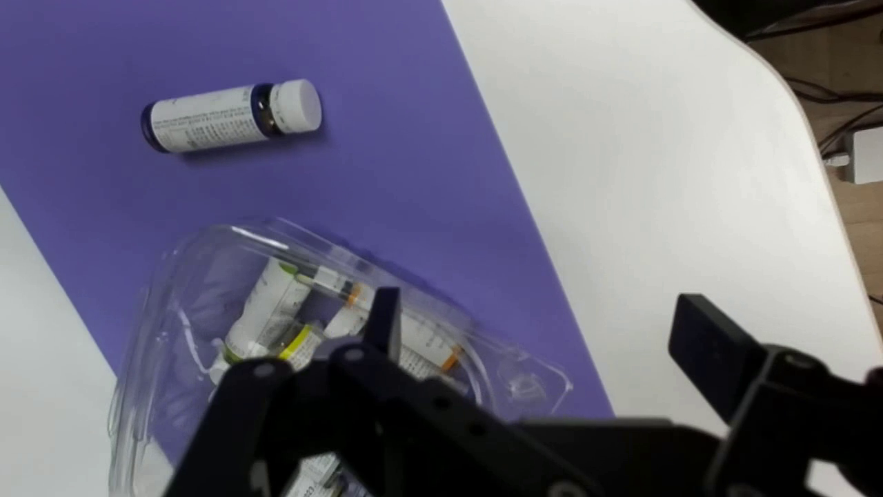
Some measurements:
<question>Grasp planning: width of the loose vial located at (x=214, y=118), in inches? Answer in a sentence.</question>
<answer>The true width of the loose vial located at (x=214, y=118) is 1.0 inches.</answer>
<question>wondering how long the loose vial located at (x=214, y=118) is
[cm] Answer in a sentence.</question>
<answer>Lengthwise, the loose vial located at (x=214, y=118) comes in at around 8.2 centimeters.</answer>
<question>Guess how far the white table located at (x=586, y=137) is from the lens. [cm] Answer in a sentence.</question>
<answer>From where the picture was taken, the white table located at (x=586, y=137) is about 21.7 centimeters away.</answer>
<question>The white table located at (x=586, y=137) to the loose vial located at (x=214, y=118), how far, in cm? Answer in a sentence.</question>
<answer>The Euclidean distance from the white table located at (x=586, y=137) to the loose vial located at (x=214, y=118) measures 16.1 centimeters.</answer>
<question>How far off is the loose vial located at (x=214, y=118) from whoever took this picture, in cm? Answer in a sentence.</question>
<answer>The range from the camera to the loose vial located at (x=214, y=118) is 22.1 centimeters.</answer>
